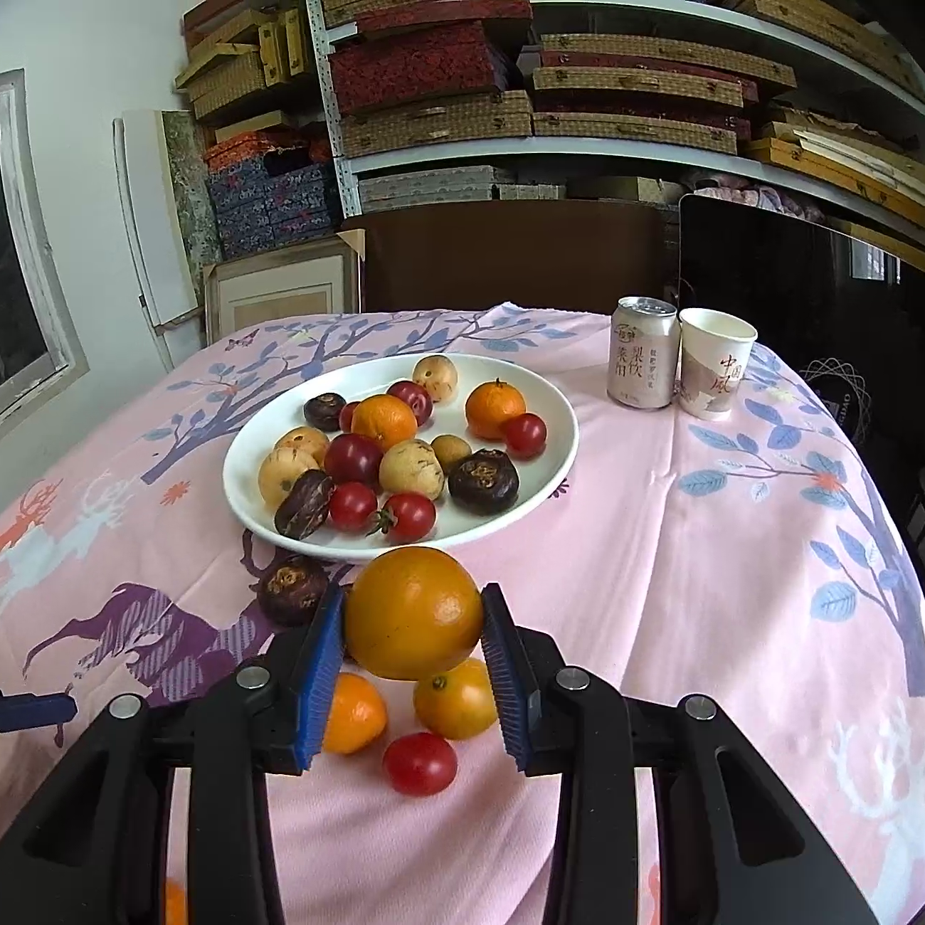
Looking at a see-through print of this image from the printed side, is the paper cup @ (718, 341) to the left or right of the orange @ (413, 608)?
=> right
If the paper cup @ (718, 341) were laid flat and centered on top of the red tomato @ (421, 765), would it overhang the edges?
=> yes
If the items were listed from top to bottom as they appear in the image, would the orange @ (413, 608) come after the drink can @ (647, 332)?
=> yes
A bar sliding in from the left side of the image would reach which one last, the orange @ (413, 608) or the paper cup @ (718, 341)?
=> the paper cup
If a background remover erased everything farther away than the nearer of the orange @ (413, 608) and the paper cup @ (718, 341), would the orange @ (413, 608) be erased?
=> no
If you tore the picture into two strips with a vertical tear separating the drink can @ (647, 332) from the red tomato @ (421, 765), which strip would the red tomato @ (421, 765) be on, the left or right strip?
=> left
